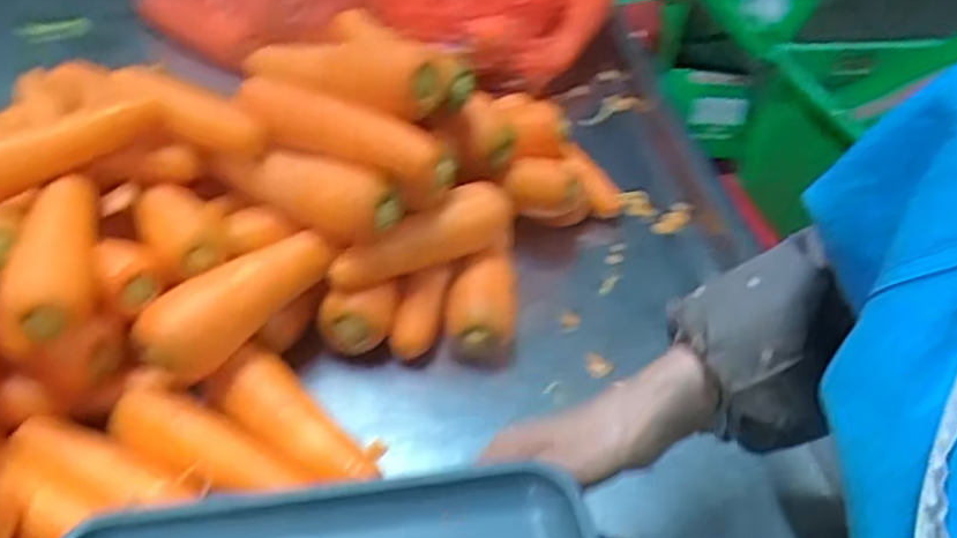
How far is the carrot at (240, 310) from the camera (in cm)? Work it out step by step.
Edge pixels: (151, 367), (313, 232)
True span ≈ 15.0 cm
Span in pixels = √((313 − 151)² + (367 − 232)²) = 211 px
Focal length ≈ 740 px
Distance from the camera = focal length × true span ÷ span in pixels = 740 × 15.0 ÷ 211 = 52.6 cm
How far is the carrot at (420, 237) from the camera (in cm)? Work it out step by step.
Edge pixels: (332, 288), (509, 199)
True span ≈ 15.5 cm
Span in pixels = √((509 − 332)² + (288 − 199)²) = 198 px
Distance from the camera = focal length × true span ÷ span in pixels = 740 × 15.5 ÷ 198 = 57.9 cm
